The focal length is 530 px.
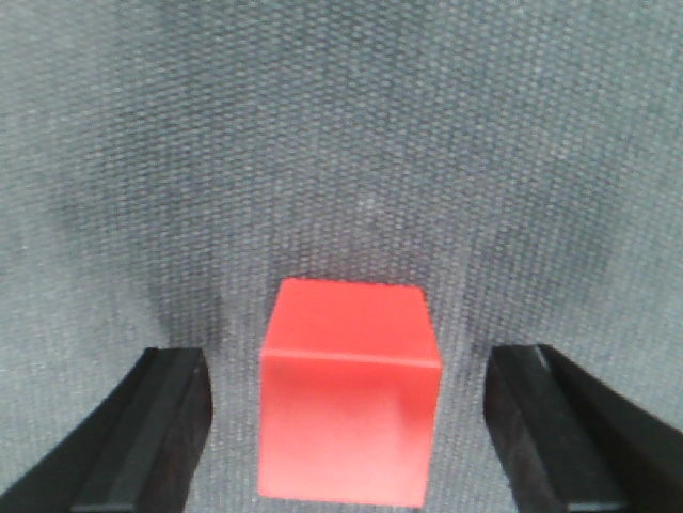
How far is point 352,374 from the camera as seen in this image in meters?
0.093

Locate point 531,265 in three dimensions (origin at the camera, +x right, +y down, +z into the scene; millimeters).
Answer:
(44, 6, 121)

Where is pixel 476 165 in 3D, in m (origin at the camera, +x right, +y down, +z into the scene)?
(0.029, -0.016, 0.114)

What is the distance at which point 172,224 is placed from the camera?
0.121 metres

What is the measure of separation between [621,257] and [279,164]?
80 millimetres

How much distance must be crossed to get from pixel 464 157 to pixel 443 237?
18 mm

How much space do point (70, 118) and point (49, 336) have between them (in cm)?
5.6

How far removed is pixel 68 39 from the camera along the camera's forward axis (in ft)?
0.357

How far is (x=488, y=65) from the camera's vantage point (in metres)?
0.107

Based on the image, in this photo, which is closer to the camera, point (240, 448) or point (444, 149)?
point (444, 149)

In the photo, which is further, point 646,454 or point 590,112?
point 590,112

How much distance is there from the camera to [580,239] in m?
0.119

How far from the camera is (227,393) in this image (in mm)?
136

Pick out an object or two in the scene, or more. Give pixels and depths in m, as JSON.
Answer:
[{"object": "block", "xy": [351, 390], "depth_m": 0.094}]

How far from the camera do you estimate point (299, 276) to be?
0.404ft

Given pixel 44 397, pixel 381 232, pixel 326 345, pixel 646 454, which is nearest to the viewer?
pixel 646 454

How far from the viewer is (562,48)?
10.6 centimetres

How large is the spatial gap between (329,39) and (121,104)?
1.82 inches
